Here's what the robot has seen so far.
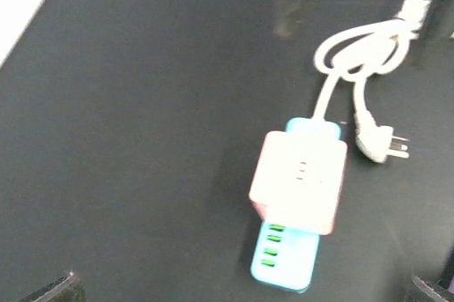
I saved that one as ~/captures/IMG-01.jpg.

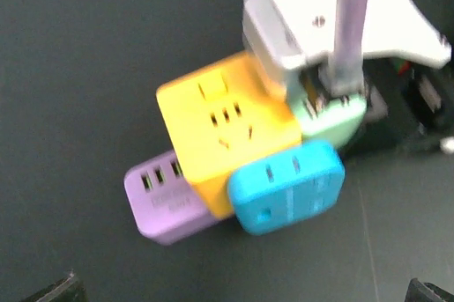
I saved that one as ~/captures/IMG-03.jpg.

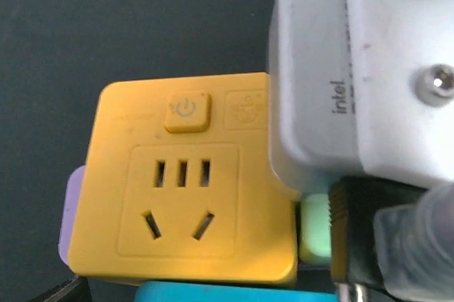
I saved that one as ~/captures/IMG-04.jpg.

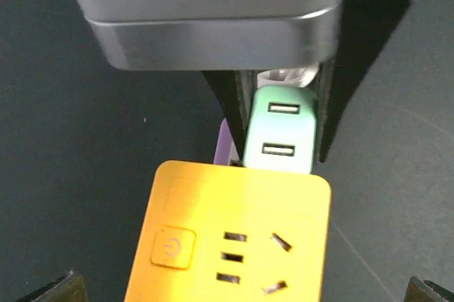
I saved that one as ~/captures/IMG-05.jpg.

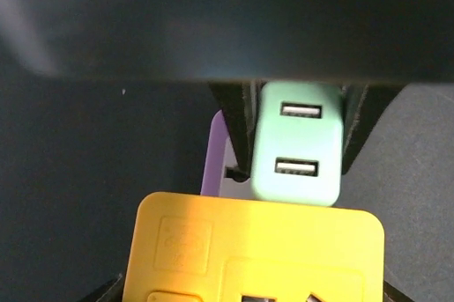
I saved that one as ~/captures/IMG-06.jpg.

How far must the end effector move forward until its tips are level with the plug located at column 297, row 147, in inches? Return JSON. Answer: {"estimate_in": 0.9}
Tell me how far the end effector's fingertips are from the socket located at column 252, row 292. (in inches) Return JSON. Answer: {"estimate_in": 0.8}
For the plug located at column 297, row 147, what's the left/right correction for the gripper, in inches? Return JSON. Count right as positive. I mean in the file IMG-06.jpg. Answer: {"right_in": 0.6}
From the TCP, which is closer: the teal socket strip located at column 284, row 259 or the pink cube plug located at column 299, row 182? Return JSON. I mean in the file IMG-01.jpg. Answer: {"estimate": "pink cube plug"}
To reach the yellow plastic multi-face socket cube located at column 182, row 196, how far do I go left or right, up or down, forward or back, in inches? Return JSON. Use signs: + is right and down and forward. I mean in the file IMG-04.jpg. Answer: {"right_in": -0.6, "down_in": -1.2, "forward_in": 0.1}
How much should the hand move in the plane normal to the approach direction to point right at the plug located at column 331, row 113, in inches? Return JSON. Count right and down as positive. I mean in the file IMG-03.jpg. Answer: {"right_in": 1.5, "down_in": -1.2}
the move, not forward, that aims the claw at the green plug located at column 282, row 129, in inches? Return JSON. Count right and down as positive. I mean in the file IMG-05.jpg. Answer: {"right_in": 0.5, "down_in": -1.2}
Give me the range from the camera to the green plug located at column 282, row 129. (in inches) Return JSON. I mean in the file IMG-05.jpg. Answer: {"estimate_in": 5.3}
